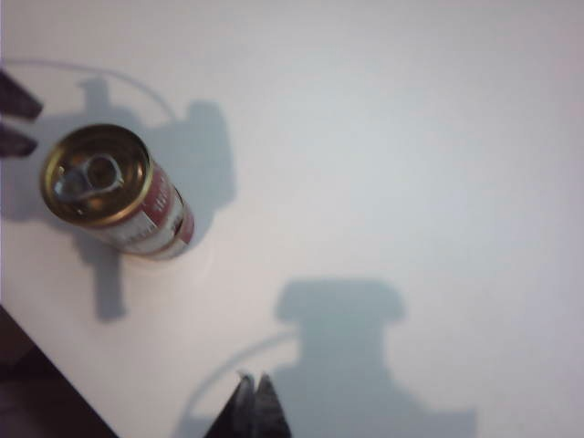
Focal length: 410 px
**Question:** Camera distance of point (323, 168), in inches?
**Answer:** 12.8 in

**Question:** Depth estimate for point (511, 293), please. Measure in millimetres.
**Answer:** 312 mm

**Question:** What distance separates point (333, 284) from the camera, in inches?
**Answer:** 12.0 in

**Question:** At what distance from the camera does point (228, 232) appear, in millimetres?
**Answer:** 310 mm

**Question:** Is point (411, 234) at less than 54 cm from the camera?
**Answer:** yes

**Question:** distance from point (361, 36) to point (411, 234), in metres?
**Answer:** 0.171 m

